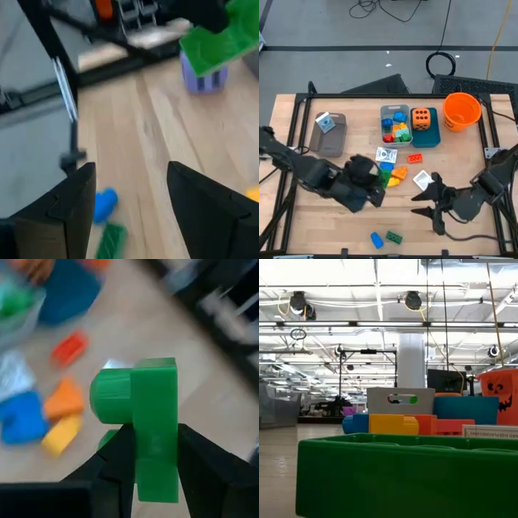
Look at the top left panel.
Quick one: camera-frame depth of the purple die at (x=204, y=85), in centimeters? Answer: 49.2 cm.
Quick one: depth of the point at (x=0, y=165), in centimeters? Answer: 174.4 cm.
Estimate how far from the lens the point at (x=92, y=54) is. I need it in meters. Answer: 0.739 m.
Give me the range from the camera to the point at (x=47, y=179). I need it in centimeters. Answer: 154.3 cm.
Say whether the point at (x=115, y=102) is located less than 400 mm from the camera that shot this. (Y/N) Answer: N.
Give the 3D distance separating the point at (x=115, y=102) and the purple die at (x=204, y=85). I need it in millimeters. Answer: 206 mm.
